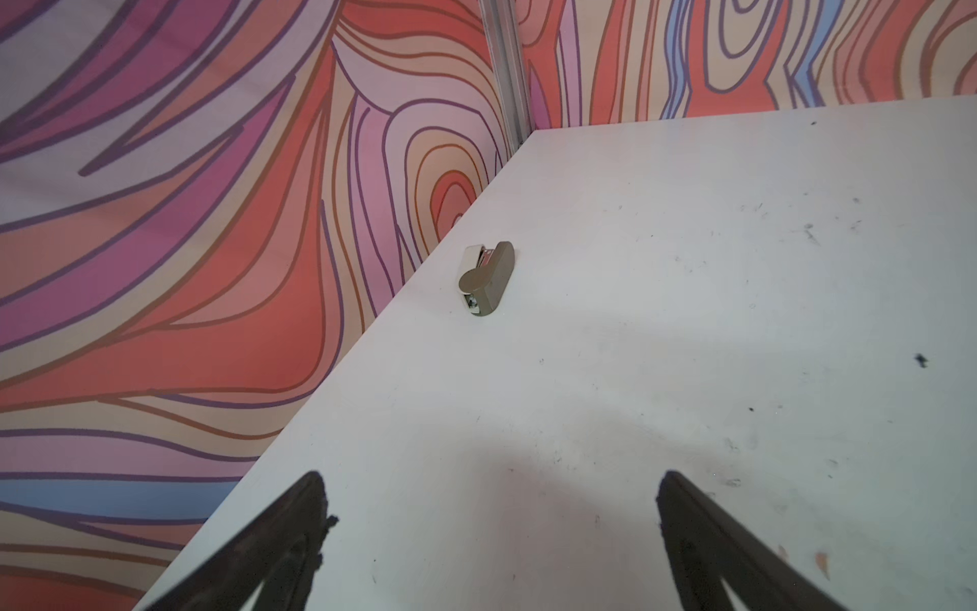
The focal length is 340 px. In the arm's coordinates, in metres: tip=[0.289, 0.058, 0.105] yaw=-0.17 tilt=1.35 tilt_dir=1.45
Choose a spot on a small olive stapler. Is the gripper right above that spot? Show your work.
Small olive stapler: at (487, 278)
Going straight down, the gripper lands at: (536, 588)
Gap right in the picture ≈ -0.013 m
Gap up in the picture ≈ 0.173 m
Picture right, in the arm's axes = (cos(yaw), sin(yaw)) = (cos(-0.17), sin(-0.17)) = (0.986, -0.169)
Picture up, in the arm's axes = (-sin(yaw), cos(yaw)) = (0.169, 0.986)
Move = gap right × picture right + gap up × picture up = -0.013 × (0.986, -0.169) + 0.173 × (0.169, 0.986) = (0.016, 0.173) m
Target = tip + move = (0.289, 0.058) + (0.016, 0.173) = (0.305, 0.231) m
Distance to move = √(0.016² + 0.173²) = 0.174 m
Lined up (within 0.02 m)? 0.174 ≥ 0.02, so no
